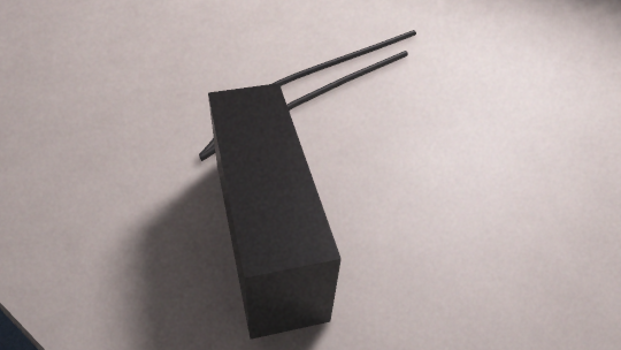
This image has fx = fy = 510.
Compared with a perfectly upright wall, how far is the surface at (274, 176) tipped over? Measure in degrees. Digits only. 90
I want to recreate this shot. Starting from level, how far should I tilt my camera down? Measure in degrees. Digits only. 49
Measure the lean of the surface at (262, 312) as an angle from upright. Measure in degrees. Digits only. 0
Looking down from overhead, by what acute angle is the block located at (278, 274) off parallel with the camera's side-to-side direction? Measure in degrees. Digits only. 75
